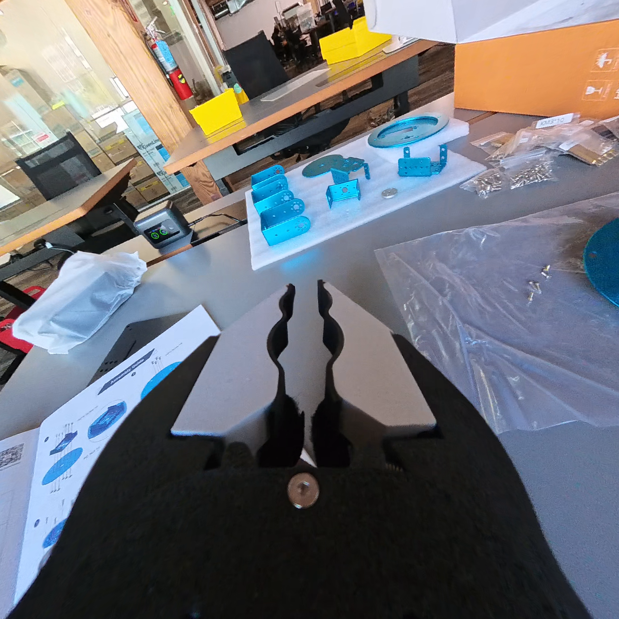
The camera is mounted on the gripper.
1. delta depth pixel [34, 474] vs pixel [369, 390], in metres? Tell me briefly.
Close to 0.165 metres.
2. Does pixel [351, 294] appear closer to the camera than pixel [410, 425] in this picture?
no
3. Depth of pixel [598, 240] from the viewer, in metres? Tell me briefly.
It's roughly 0.187 metres from the lens.
4. For my depth test, please say which of pixel [347, 256] and pixel [343, 453] is the farther object. Tell me briefly.
pixel [347, 256]
